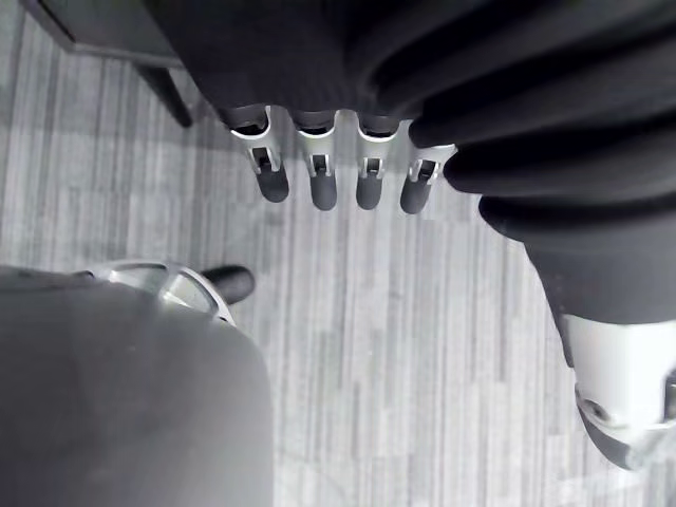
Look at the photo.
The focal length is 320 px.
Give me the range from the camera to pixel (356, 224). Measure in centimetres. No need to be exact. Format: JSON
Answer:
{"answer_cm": 70}
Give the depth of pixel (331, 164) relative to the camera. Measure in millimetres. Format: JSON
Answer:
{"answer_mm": 171}
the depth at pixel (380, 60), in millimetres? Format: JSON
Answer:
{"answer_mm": 65}
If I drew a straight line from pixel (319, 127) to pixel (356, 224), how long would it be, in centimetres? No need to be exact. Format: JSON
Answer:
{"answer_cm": 56}
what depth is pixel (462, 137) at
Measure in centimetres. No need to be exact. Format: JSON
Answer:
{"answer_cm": 7}
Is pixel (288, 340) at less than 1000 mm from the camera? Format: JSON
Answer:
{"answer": true}
